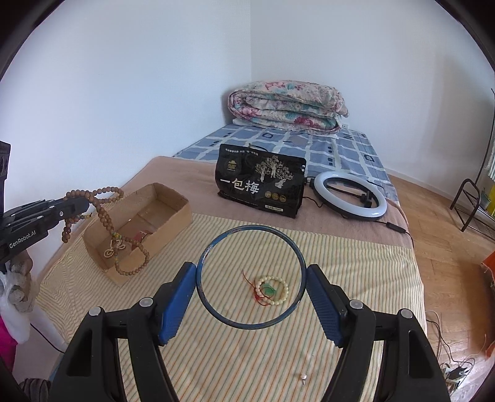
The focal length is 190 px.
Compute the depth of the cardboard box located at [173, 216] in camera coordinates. around 38.9 cm
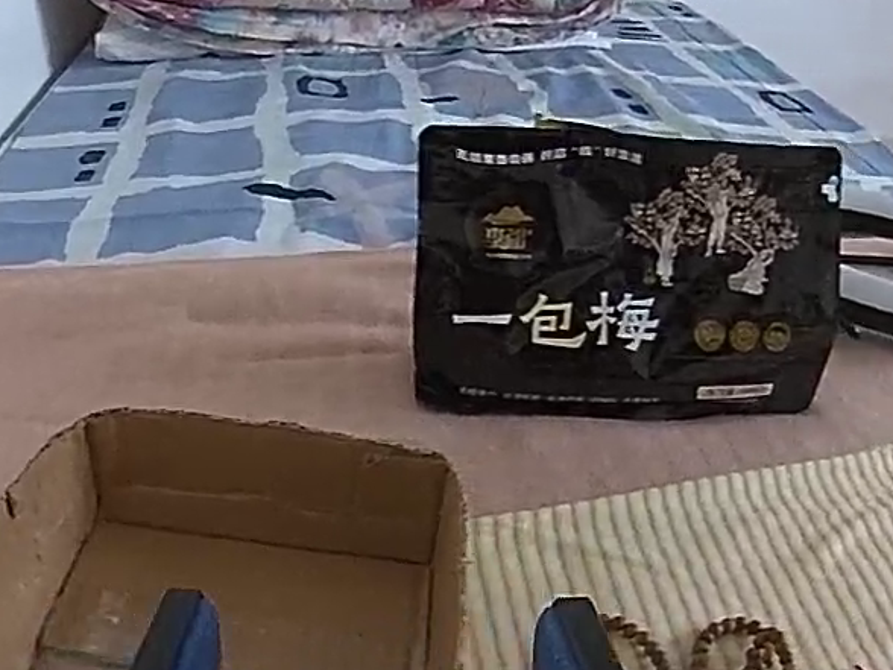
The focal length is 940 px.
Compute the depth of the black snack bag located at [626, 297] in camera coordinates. around 48.3 cm
